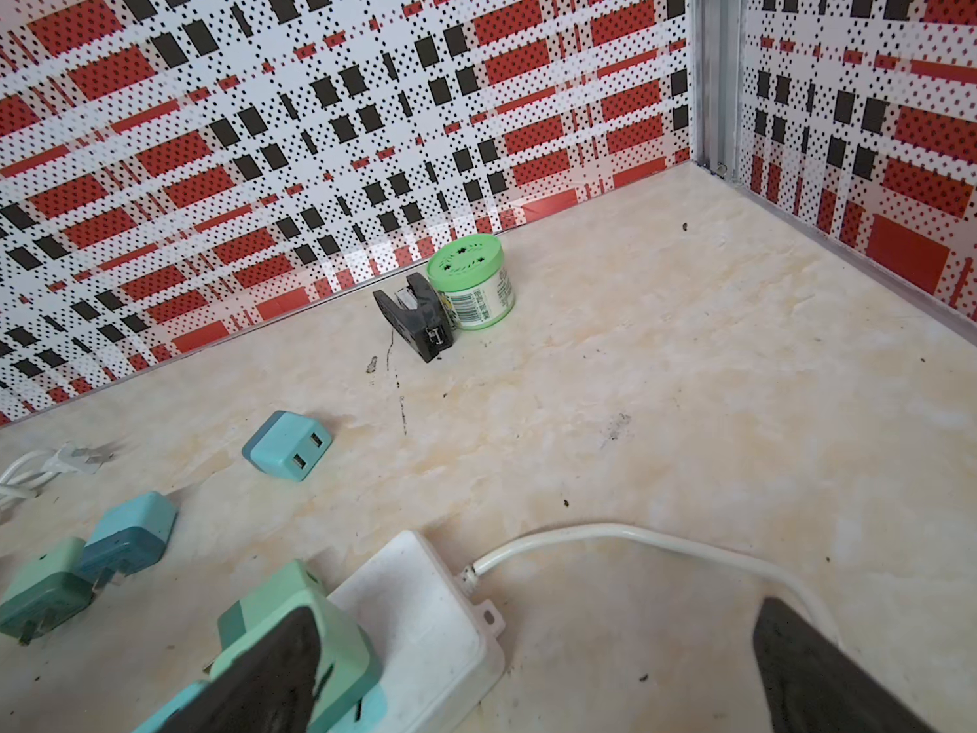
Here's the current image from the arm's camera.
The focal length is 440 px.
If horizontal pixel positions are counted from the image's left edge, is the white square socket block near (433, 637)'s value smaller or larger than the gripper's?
smaller
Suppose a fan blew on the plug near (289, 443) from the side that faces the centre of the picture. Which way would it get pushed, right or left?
left
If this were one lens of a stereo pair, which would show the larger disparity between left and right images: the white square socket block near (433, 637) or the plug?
the white square socket block
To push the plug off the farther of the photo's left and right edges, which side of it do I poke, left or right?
left
